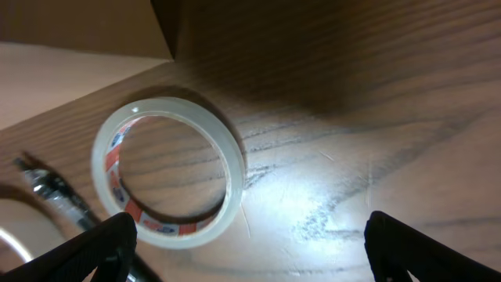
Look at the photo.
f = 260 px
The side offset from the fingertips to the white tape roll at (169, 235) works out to 2.0 in left.
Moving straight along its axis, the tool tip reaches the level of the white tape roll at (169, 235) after 2.1 in.
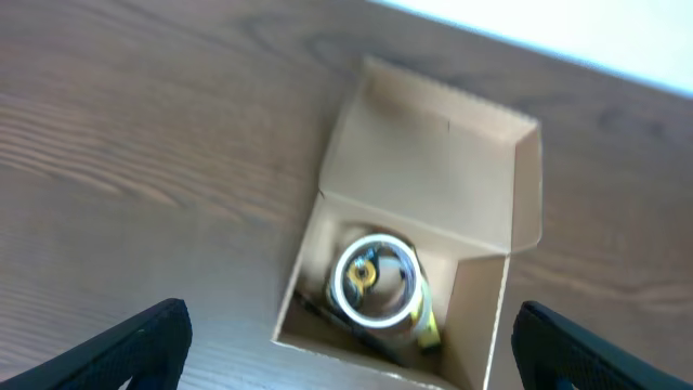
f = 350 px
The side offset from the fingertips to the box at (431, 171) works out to 3.2 in right.
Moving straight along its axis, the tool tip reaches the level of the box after 10.0 in.
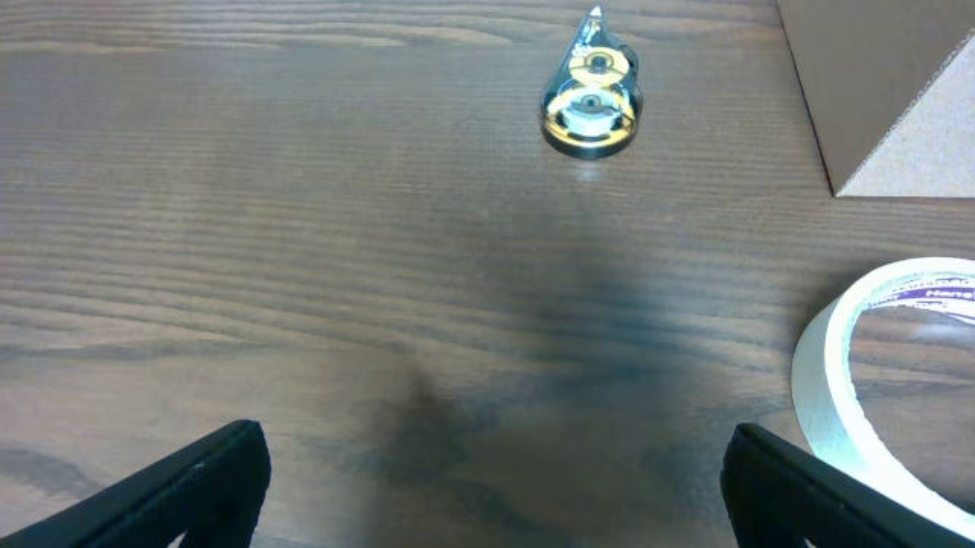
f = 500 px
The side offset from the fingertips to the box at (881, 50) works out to 5.4 in right.
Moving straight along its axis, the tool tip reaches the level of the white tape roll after 3.1 in.
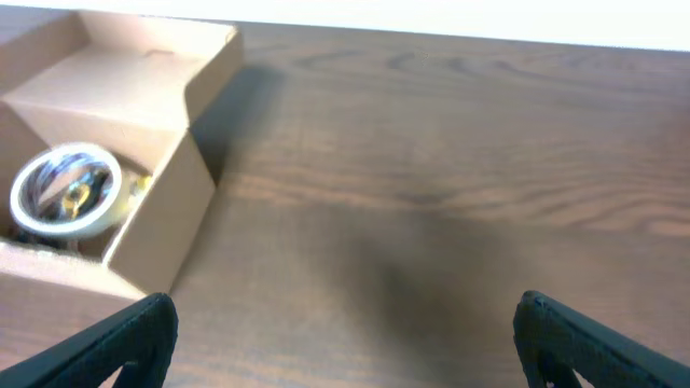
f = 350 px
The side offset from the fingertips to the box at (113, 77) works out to 9.4 in left.
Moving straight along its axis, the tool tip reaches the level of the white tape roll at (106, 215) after 8.1 in.
